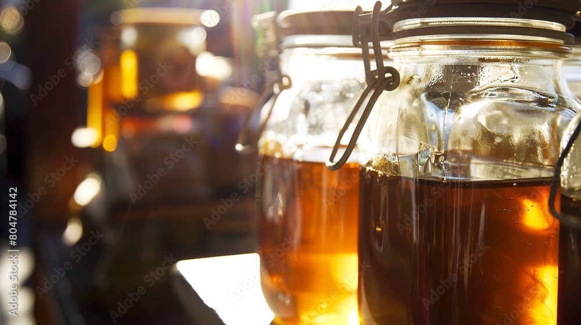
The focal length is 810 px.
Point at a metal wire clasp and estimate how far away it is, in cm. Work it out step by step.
Pixel: (269, 83)
Edge pixels: (251, 152), (276, 13)
Span in pixels = √((276 - 251)² + (152 - 13)²) = 141 px
True span ≈ 8.5 cm
Distance from the camera = focal length × true span / span in pixels = 810 × 8.5 / 141 = 48.8 cm
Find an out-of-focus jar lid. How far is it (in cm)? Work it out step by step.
Pixel: (158, 15)
Edge pixels: (111, 17), (201, 15)
Span in pixels = √((201 - 111)² + (17 - 15)²) = 90 px
True span ≈ 9.8 cm
Distance from the camera = focal length × true span / span in pixels = 810 × 9.8 / 90 = 88.2 cm
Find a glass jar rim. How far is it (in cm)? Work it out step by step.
Pixel: (476, 22)
Edge pixels: (394, 24), (564, 25)
Span in pixels = √((564 - 394)² + (25 - 24)²) = 170 px
True span ≈ 8.4 cm
Distance from the camera = focal length × true span / span in pixels = 810 × 8.4 / 170 = 40.0 cm
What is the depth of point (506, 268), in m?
0.396
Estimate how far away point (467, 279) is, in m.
0.398
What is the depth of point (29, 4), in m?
0.687
